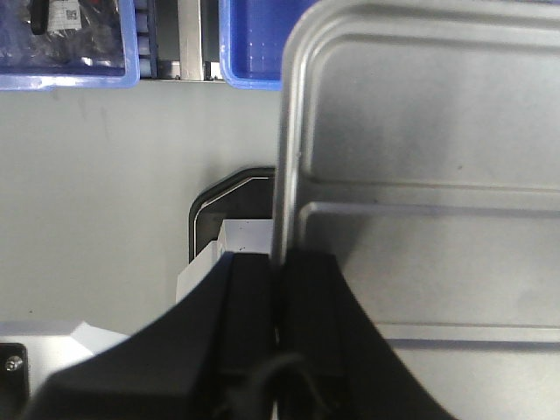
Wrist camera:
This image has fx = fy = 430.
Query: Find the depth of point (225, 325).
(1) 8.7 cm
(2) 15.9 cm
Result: 1
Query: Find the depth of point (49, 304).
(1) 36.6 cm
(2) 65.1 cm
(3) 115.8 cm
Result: 3
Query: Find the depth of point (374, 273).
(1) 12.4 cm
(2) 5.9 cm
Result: 1
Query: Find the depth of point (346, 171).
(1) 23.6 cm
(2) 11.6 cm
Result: 2
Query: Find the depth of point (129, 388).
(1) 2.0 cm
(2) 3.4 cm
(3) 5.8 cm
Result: 3
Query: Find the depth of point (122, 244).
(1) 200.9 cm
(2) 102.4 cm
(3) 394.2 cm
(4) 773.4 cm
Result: 2
